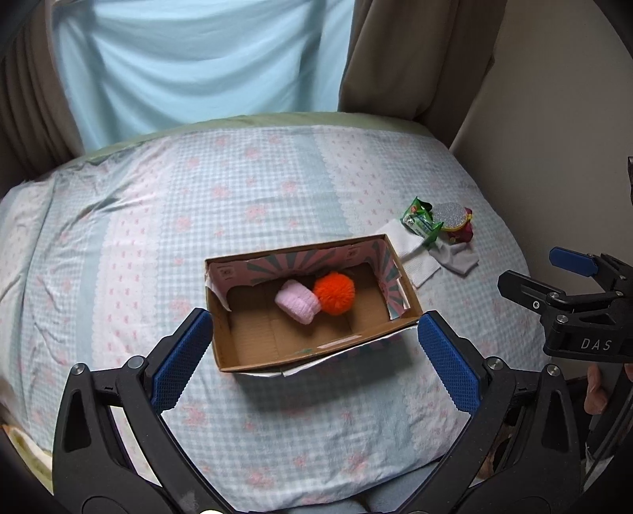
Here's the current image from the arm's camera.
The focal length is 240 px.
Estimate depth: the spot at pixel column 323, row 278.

41.6 cm from the camera.

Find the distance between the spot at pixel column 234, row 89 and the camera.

The camera is 83.4 cm from the spot at pixel column 234, row 89.

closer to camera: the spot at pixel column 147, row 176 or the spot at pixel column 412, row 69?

The spot at pixel column 147, row 176, it seems.

